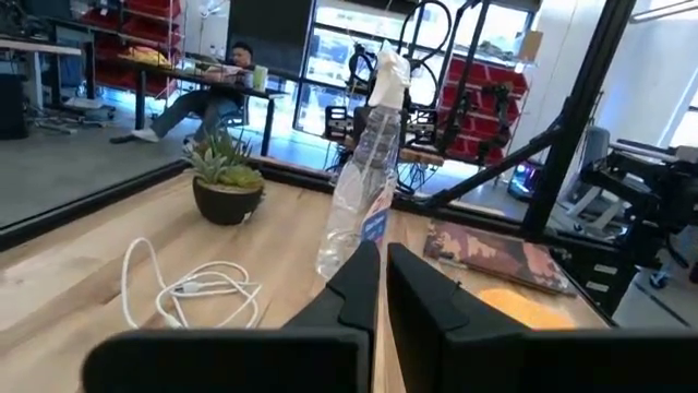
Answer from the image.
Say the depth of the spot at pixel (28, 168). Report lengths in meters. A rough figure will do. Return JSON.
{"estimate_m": 2.5}
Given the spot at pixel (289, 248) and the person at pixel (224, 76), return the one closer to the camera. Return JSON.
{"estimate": "spot at pixel (289, 248)"}
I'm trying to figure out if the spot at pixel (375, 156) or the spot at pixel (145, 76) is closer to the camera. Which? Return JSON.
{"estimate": "spot at pixel (375, 156)"}
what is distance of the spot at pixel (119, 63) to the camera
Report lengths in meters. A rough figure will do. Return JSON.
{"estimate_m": 3.7}
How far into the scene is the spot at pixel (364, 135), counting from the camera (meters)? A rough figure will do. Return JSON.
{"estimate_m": 0.4}
